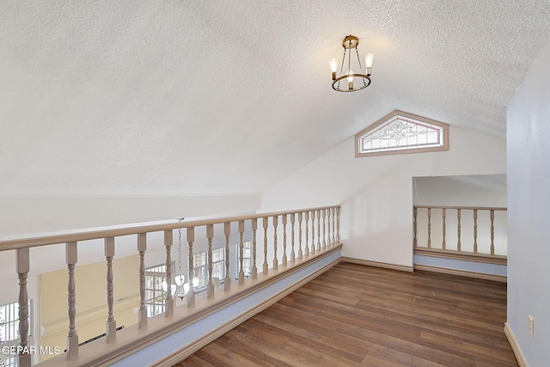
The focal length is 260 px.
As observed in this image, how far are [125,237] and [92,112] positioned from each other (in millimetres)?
3155

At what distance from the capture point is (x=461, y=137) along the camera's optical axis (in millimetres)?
3645

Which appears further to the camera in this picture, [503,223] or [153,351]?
[503,223]

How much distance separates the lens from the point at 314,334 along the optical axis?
221 cm

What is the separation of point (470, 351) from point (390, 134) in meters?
3.04

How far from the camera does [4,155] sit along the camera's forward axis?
2.01 m

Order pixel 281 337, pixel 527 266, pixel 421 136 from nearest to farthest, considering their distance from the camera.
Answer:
pixel 527 266 → pixel 281 337 → pixel 421 136

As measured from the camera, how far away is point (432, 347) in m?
2.01

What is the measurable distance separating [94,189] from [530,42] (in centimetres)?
388

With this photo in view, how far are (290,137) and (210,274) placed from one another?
2.22 meters

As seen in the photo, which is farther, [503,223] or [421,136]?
[503,223]

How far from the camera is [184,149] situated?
2986 millimetres

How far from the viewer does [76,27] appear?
148 cm

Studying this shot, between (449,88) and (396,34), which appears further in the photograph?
(449,88)

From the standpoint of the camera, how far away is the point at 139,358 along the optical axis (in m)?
1.68

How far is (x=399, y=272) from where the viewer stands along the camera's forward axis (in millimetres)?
3877

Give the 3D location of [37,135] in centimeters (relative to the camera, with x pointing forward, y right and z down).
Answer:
(200, -184, -37)

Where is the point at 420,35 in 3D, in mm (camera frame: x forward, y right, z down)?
(1752, 984, -998)

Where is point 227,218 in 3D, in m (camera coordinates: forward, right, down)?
(2.36, -0.43, 0.32)

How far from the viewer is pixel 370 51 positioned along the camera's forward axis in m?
2.33

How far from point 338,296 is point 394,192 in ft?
6.38

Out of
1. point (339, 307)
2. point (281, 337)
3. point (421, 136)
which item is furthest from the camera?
point (421, 136)

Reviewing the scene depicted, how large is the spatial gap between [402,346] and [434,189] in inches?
145
